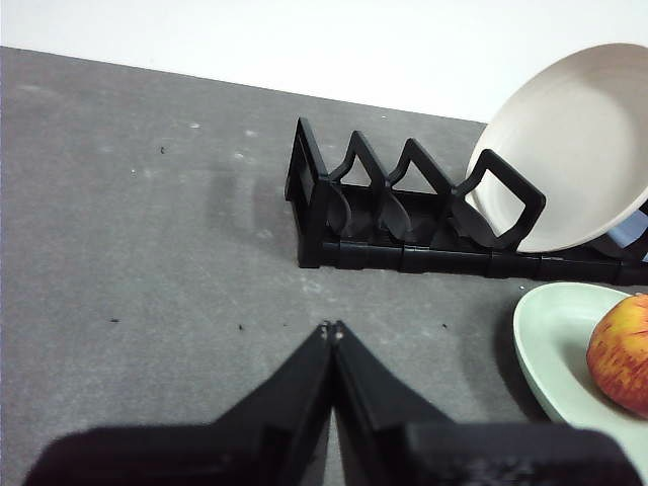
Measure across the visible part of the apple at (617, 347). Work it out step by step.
Real size ≈ 6.1 cm
Endpoints: (617, 304), (617, 403)
Size in pixels = 403 - 304 = 99 px
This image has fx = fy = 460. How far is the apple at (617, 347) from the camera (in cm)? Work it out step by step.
Distance from the camera = focal length · real size / size in pixels = 460 · 6.1 / 99 = 28.3 cm
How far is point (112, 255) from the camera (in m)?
0.32
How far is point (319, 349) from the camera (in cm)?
10.8
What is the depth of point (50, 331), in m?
0.26
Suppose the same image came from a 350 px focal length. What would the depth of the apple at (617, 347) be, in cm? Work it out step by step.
Distance from the camera = focal length · real size / size in pixels = 350 · 6.1 / 99 = 21.6 cm
